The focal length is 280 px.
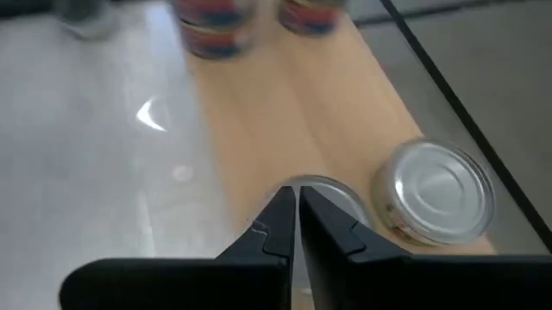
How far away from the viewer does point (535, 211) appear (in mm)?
1347

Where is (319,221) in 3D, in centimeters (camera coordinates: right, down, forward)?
(1.2, 1.8, 7.7)

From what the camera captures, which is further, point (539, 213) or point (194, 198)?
point (539, 213)

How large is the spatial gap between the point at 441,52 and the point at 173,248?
1.966 m

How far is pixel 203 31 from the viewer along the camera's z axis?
0.860 feet

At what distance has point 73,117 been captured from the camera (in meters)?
0.424

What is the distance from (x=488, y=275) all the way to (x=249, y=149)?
229 millimetres

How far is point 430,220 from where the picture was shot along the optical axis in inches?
8.16

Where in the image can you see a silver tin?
[341, 197]

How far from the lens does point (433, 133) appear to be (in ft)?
4.889

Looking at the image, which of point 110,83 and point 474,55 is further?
point 474,55

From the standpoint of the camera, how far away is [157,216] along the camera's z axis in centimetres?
37.1

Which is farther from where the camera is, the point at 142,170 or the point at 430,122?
the point at 430,122

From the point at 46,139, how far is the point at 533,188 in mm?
1921

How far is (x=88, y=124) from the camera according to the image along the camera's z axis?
42.0 cm

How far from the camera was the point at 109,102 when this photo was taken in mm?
439

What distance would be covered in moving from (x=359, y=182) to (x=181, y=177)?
0.253 m

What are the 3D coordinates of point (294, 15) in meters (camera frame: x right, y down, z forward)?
(0.021, -0.150, 0.301)
